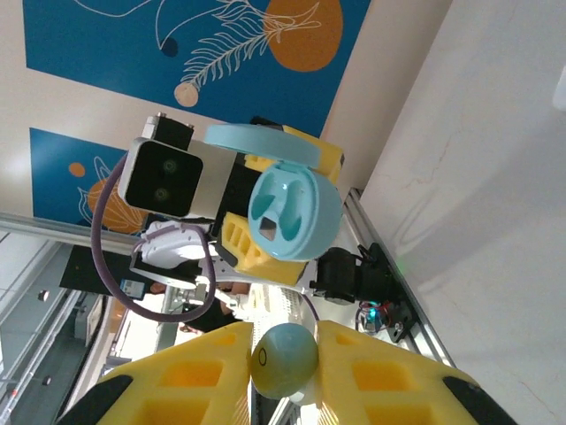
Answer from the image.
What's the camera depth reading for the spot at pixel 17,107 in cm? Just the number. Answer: 71.3
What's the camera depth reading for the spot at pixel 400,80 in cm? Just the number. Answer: 74.8
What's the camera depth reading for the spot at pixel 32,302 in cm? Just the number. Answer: 461.7
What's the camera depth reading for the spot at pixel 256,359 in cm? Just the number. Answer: 8.5
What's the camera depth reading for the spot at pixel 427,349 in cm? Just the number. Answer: 49.9
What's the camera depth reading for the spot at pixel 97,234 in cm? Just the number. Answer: 25.7
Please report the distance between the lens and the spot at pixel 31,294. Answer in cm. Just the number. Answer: 466.6
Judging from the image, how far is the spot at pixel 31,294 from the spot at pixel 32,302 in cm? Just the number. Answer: 11.7
